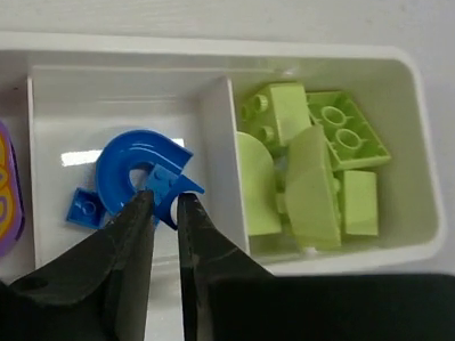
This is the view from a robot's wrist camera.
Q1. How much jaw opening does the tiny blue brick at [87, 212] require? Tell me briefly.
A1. Somewhere near 1.6 centimeters.

